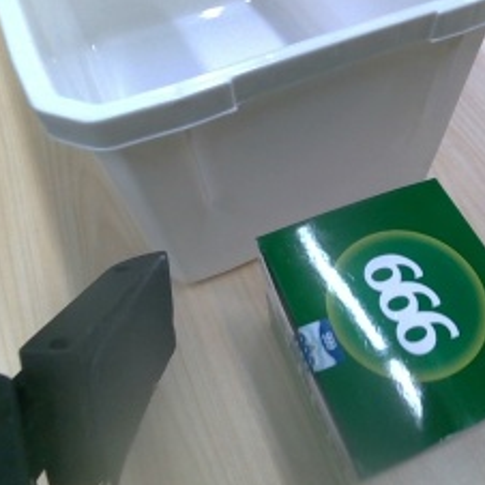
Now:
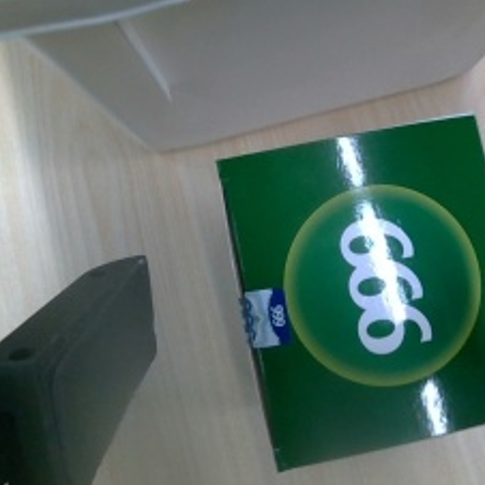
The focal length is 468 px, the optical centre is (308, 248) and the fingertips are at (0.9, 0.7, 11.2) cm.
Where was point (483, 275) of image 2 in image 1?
out of view
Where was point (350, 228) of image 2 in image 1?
[370, 264]
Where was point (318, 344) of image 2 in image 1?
[367, 355]
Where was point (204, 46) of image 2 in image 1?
[240, 157]
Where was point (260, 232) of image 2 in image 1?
[300, 279]
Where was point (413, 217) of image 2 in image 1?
[415, 249]
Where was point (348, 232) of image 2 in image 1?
[369, 267]
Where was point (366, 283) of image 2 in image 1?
[393, 302]
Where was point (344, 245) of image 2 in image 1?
[368, 277]
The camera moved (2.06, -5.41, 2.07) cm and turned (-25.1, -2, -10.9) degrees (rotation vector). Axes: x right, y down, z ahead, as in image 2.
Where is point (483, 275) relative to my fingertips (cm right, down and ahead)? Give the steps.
Same point in image 1: out of view, so can't triangulate
Depth by eye: about 13.1 cm
Right of the camera = (x - centre x) * depth / focal length = (483 - 308) * 13.1 / 468 = 4.9 cm
Down from the camera = (y - centre y) * depth / focal length = (275 - 248) * 13.1 / 468 = 0.8 cm
Offset = (right, down, depth) - fingertips = (4.9, 0.8, 13.1) - (0.9, 0.7, 11.2) = (4.0, 0.1, 1.9) cm
Between the fingers? no
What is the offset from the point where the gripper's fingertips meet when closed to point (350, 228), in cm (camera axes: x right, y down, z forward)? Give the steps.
Same point in image 1: (370, 264)
Lens distortion: small
Without the rotation = (370, 264) rotated by (25.1, 2, 10.9) degrees = (409, 64)
Parallax in y = 64 - 228 = -164 px
Pixels from centre = 64 - 248 = -184 px
Depth = (focal length * move down - pixels from centre * move ahead) / parallax = (468 * (-5.41) - (-184) * 2.07) / (-164) = (-2531.88 - (-380.88)) / (-164) = -2151 / (-164) = 13.1 cm
Right of the camera = (x - centre x) * depth / focal length = (350 - 308) * 13.1 / 468 = 1.2 cm
Down from the camera = (y - centre y) * depth / focal length = (228 - 248) * 13.1 / 468 = -0.6 cm
Offset = (right, down, depth) - fingertips = (1.2, -0.6, 13.1) - (0.9, 0.7, 11.2) = (0.3, -1.3, 1.9) cm
Between the fingers? no
